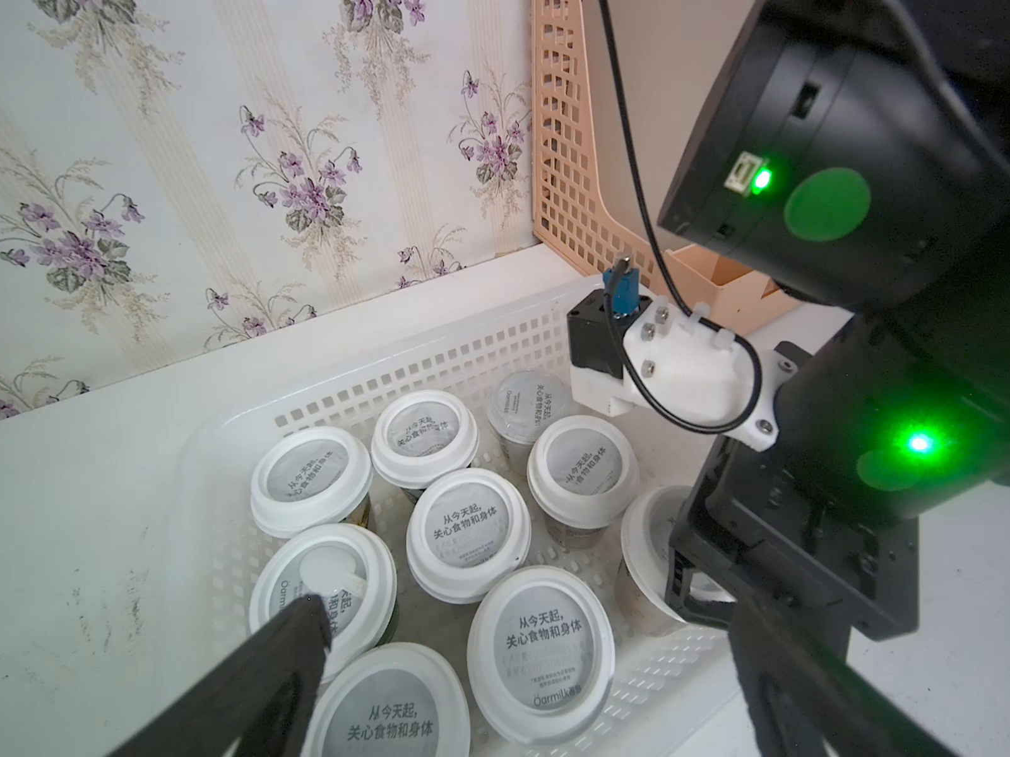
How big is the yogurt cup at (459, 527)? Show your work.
Real span ~ 6.4 cm
Opposite edges: (426, 489), (502, 576)
Apparent span = sqrt((502 - 426)**2 + (576 - 489)**2) = 116 px
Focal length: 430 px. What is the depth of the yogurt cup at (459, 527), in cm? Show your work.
Depth = focal length * real span / apparent span = 430 * 6.4 / 116 = 23.7 cm
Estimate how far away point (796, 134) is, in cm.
10.0
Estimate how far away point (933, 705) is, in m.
0.254
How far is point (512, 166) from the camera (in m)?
0.576
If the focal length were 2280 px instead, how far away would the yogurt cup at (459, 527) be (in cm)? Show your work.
Depth = focal length * real span / apparent span = 2280 * 6.4 / 116 = 125.8 cm
